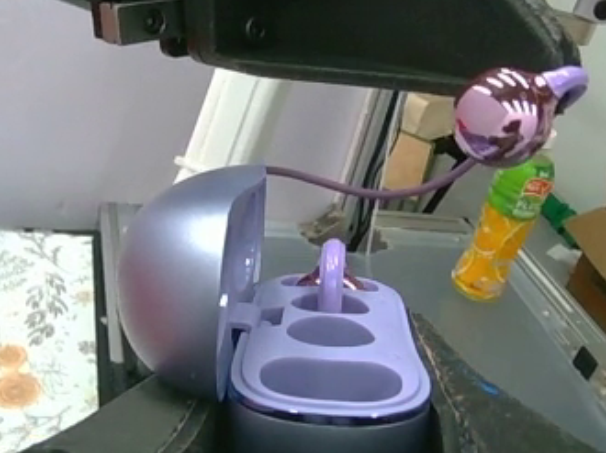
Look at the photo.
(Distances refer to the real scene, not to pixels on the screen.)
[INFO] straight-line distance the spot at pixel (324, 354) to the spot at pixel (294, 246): 77.7 cm
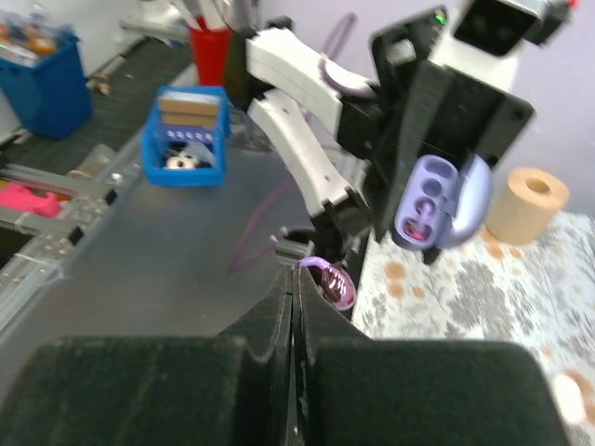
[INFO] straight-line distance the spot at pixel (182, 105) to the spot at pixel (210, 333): 47.9 cm
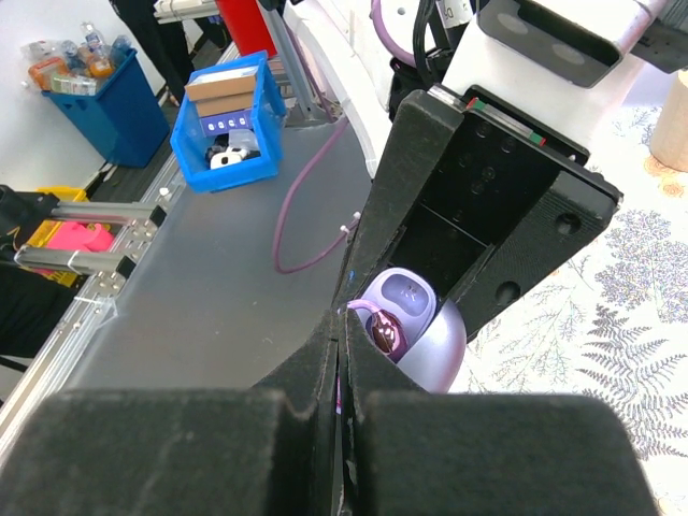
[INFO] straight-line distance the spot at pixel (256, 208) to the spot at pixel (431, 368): 59.4 cm
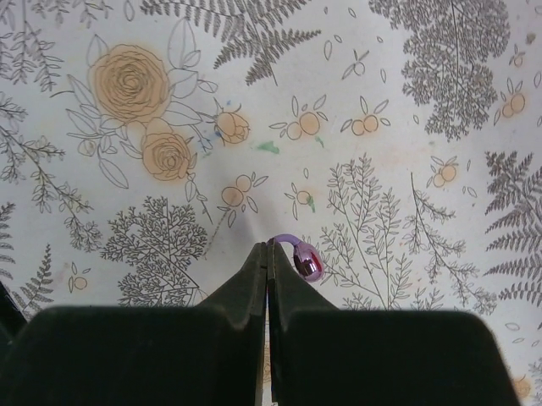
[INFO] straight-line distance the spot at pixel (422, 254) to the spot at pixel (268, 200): 10.8 cm
